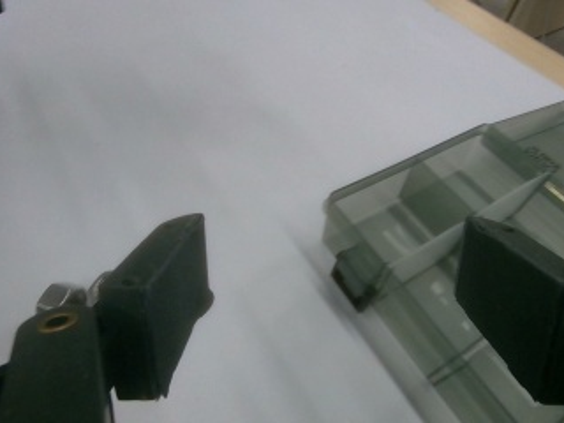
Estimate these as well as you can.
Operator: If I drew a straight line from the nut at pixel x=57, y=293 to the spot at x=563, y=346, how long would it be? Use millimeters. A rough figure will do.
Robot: roughly 198 mm
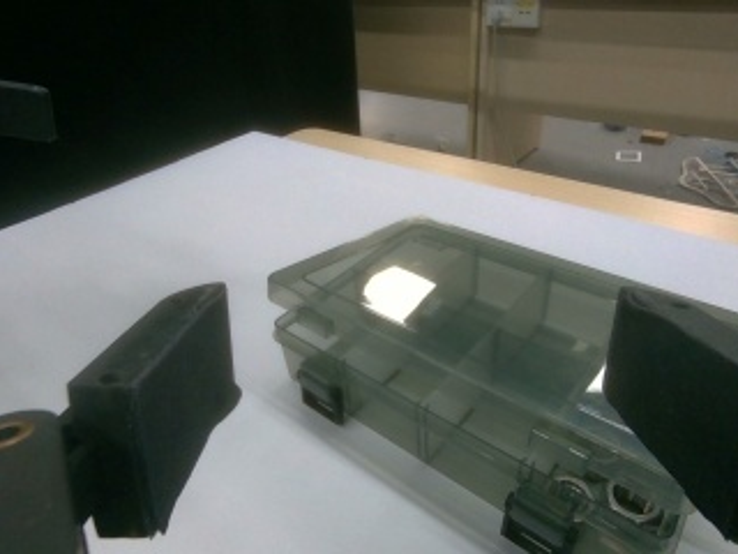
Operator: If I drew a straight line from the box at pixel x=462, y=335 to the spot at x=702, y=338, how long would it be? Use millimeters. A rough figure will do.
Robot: roughly 190 mm
